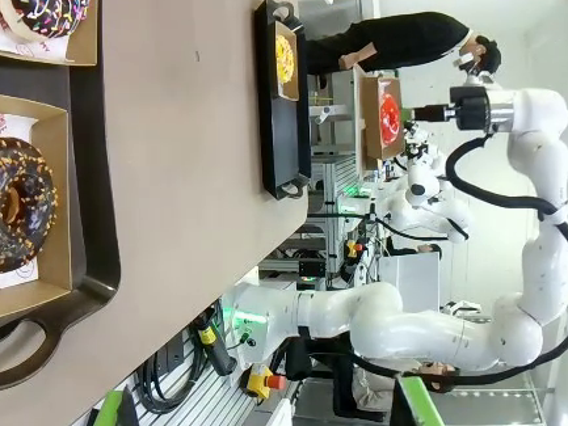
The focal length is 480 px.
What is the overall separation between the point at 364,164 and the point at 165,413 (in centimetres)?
206.5

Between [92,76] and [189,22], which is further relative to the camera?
[189,22]

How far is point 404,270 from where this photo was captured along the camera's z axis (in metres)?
2.87

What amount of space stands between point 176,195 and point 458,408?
15.107ft

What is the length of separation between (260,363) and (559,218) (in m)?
0.80

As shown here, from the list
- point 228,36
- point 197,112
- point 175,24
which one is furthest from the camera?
point 228,36

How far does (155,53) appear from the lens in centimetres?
53.9

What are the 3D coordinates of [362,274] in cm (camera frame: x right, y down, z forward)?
(48.7, 37.7, 289.0)

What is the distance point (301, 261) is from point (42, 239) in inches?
100.72

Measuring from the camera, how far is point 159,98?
21.78 inches

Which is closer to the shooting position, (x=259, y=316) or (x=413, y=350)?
(x=413, y=350)

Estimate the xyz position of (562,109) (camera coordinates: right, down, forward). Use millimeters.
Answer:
(540, -207, 804)

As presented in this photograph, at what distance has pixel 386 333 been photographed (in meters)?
1.00

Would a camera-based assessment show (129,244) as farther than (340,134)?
No

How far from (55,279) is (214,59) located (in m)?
0.47

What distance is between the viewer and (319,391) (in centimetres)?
430.9

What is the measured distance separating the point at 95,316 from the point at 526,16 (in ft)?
15.20

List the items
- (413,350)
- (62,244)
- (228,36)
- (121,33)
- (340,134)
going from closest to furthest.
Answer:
(62,244) → (121,33) → (228,36) → (413,350) → (340,134)

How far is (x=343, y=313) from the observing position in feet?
3.54

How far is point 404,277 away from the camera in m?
2.88

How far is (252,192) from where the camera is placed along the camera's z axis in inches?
33.78

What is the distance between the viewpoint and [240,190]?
80.3 cm

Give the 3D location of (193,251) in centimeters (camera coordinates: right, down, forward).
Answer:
(-12.4, 5.2, 64.3)
